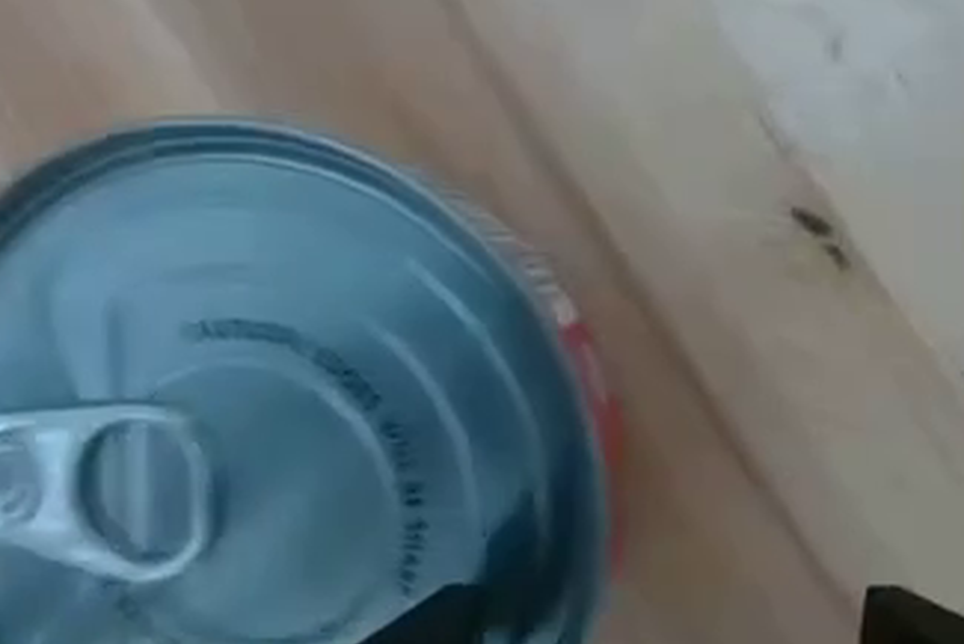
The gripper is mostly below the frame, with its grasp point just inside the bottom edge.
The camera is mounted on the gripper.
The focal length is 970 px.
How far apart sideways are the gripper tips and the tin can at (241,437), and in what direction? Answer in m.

That's 0.048 m left.

